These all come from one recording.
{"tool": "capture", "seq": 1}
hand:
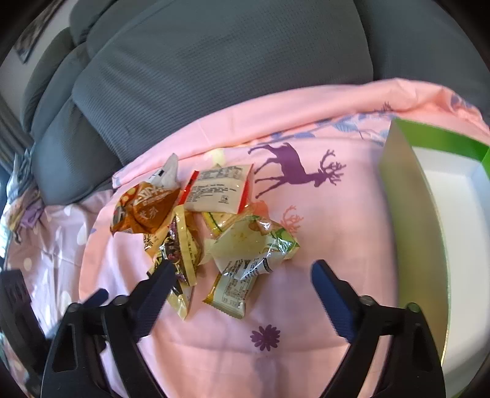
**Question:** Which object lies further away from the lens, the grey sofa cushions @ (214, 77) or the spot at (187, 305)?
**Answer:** grey sofa cushions @ (214, 77)

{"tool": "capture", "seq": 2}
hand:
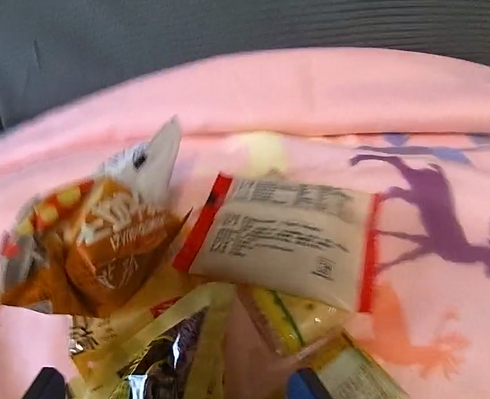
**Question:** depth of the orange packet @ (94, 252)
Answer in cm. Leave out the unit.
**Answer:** 11.5

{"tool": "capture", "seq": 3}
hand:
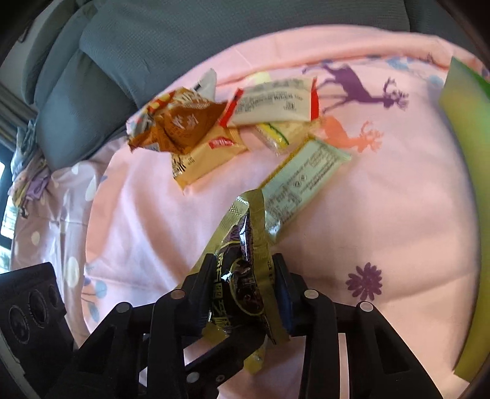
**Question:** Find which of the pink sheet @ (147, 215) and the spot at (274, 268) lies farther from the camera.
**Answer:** pink sheet @ (147, 215)

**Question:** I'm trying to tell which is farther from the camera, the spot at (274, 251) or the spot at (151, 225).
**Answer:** spot at (151, 225)

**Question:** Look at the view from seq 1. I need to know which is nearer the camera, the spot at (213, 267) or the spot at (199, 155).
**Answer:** spot at (213, 267)

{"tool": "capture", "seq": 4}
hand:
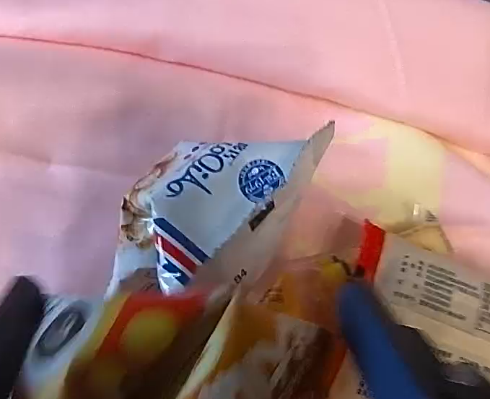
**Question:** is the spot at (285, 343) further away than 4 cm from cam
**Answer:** Yes

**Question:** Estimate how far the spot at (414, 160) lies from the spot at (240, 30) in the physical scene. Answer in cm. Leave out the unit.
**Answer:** 9.6

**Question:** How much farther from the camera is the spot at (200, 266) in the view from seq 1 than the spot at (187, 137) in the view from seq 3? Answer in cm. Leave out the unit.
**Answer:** 3.9

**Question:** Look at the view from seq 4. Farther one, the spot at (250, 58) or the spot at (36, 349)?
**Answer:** spot at (250, 58)

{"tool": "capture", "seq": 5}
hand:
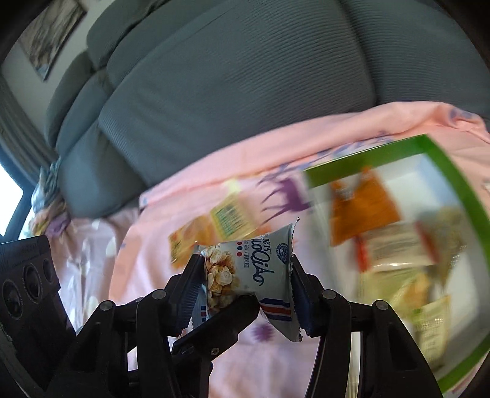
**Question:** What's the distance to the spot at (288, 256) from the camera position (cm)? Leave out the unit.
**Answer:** 10.3

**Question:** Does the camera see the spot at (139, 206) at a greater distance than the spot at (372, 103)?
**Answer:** Yes

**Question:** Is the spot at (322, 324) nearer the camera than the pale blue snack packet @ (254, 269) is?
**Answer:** Yes

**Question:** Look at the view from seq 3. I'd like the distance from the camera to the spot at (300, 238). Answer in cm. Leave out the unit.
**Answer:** 12.4

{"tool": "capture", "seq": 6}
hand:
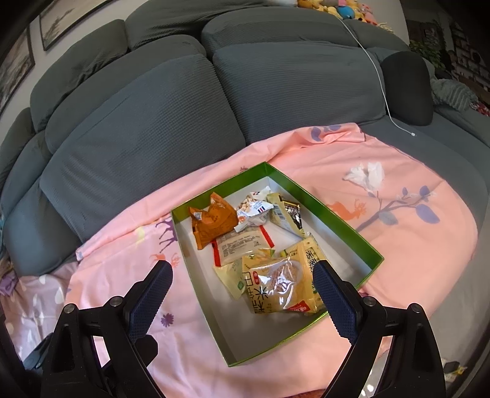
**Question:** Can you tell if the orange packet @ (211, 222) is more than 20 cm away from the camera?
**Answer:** Yes

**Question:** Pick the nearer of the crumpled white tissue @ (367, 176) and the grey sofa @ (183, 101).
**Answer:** crumpled white tissue

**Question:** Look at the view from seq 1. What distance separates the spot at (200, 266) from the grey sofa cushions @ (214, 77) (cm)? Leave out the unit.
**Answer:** 27.7

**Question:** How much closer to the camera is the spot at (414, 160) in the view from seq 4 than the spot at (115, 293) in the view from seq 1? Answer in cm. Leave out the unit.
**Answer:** 3.1

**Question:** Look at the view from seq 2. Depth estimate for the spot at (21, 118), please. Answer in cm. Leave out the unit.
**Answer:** 33.1

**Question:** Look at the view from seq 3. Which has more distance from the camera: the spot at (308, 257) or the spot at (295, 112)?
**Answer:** spot at (295, 112)

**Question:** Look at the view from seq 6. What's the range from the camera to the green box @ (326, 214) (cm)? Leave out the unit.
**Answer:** 23.7

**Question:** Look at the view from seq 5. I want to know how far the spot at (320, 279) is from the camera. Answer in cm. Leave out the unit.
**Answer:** 19.1

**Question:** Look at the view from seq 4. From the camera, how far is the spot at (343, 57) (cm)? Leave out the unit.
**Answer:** 18.4

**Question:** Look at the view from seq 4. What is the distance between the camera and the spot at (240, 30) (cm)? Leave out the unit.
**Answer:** 18.9

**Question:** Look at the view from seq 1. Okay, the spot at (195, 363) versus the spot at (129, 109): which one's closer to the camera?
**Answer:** spot at (195, 363)

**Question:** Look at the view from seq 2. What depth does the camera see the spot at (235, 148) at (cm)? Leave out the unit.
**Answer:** 25.2

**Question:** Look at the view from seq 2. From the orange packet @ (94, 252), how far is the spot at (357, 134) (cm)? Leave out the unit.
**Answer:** 19.7

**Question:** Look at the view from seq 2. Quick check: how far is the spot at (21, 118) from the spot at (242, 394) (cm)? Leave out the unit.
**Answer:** 36.1

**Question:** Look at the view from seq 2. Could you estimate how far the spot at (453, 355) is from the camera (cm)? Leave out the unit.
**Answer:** 13.4

